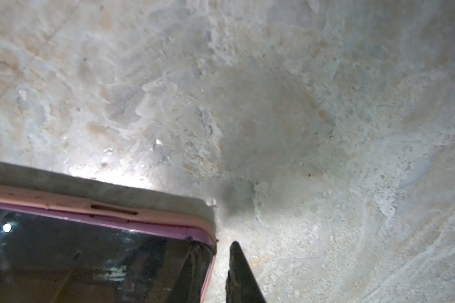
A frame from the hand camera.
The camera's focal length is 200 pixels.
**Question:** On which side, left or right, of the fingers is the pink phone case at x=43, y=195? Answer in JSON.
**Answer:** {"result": "left"}

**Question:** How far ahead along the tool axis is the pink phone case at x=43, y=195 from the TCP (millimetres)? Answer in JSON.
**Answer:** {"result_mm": 9}

